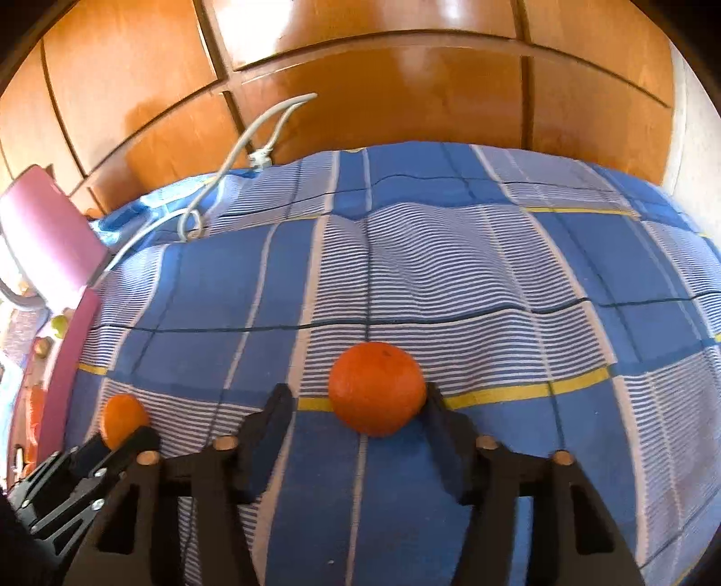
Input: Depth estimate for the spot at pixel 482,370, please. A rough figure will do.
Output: About 12 centimeters.
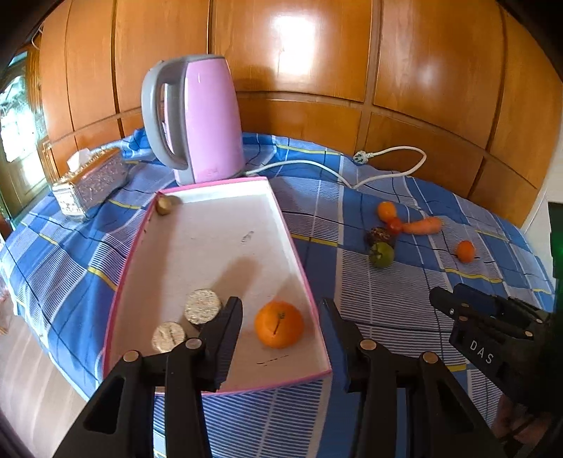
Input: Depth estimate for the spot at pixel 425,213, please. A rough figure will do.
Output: About 35 centimeters.
